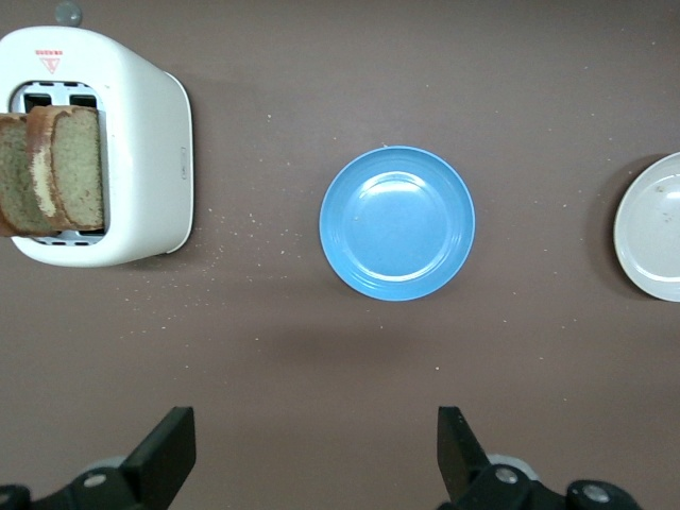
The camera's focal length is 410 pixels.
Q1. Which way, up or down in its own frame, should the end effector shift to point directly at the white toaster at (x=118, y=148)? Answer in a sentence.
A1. You'd move up.

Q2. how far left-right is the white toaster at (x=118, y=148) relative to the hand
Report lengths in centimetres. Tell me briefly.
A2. Should be 19.9 cm left.

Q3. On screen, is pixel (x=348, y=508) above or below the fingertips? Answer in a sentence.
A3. In the photo, pixel (x=348, y=508) is below the fingertips.

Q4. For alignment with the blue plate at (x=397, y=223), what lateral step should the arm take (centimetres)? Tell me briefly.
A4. Estimate: 8.1 cm right.

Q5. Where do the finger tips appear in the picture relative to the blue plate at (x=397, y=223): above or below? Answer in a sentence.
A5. In the picture, the finger tips are below the blue plate at (x=397, y=223).

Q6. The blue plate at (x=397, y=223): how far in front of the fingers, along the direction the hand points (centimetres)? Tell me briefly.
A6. Still 39.0 cm.

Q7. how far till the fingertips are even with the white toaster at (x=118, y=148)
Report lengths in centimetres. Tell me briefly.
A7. Looks like 22.9 cm.

